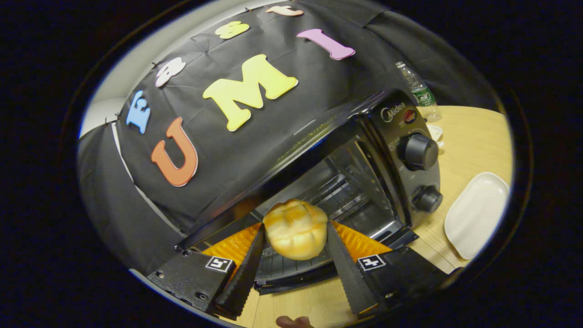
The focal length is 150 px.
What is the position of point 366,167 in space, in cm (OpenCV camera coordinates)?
(7.8, 0.0, 14.1)

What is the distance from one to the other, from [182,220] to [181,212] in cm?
6.7

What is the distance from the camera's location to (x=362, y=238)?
0.095 metres

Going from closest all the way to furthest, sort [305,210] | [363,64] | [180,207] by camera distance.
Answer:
[305,210] → [363,64] → [180,207]

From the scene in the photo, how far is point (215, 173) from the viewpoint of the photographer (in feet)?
1.837

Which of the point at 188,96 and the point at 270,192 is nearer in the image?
the point at 270,192

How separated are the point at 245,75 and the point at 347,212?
652 mm

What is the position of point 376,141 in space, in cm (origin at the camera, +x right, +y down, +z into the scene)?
(6.7, -2.3, 10.2)

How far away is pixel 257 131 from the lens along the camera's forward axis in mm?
529

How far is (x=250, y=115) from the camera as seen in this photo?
0.516 m

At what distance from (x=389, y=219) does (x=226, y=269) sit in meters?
0.202

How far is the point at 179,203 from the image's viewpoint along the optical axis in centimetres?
58.3

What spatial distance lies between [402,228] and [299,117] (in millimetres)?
513

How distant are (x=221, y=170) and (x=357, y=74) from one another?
76.4cm

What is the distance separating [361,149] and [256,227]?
0.132 meters

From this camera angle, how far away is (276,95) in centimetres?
50.7

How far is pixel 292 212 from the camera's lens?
0.131m

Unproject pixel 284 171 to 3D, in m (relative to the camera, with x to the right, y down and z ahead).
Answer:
(-0.006, 0.004, 0.105)

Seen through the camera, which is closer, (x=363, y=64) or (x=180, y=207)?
(x=363, y=64)

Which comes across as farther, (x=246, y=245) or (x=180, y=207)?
(x=180, y=207)

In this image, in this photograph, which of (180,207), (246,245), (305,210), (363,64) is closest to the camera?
(246,245)

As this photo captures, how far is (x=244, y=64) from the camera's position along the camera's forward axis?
1.521ft

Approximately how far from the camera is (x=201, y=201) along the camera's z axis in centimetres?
58.4
